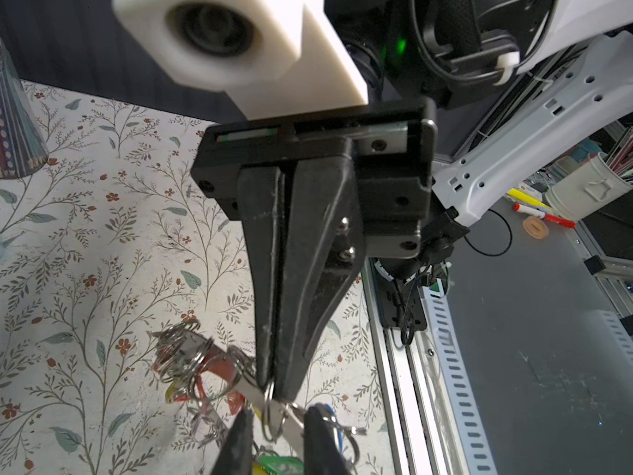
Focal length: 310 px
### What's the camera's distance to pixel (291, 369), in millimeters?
106

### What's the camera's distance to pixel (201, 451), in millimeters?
297

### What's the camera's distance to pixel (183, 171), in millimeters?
486

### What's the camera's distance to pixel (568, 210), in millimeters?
766

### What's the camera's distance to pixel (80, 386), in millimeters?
286

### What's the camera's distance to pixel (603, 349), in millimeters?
587

